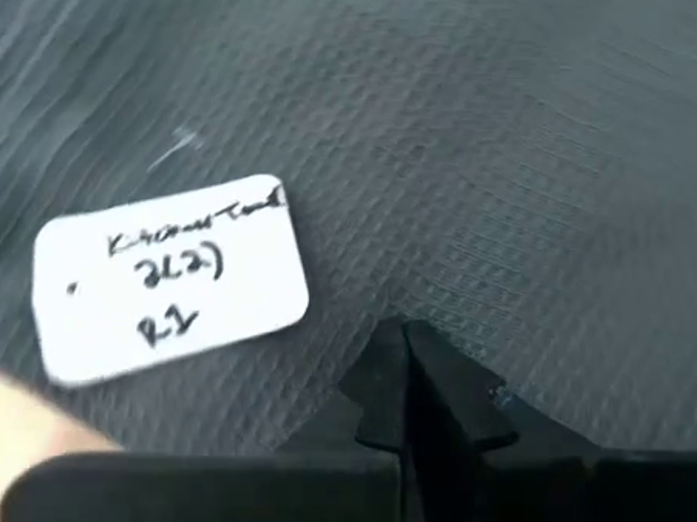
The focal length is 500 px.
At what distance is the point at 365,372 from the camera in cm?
8.1

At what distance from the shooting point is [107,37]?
10.9 centimetres

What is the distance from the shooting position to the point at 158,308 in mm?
100

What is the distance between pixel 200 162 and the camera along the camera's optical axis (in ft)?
0.351

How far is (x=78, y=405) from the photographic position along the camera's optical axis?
10.0 centimetres

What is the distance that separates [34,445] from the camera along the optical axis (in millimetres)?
106

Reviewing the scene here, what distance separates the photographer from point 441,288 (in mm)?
105

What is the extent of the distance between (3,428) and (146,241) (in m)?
0.052

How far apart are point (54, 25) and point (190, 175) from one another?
0.043m

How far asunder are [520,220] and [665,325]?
37 millimetres

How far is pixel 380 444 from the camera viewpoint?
0.060m

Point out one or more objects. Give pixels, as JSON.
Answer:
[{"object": "small white rounded tag", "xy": [170, 280]}]

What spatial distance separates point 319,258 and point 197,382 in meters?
0.035

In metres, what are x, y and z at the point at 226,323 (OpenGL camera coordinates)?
(-0.024, -0.013, -0.100)

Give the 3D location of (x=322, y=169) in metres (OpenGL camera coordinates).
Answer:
(-0.006, 0.019, -0.106)
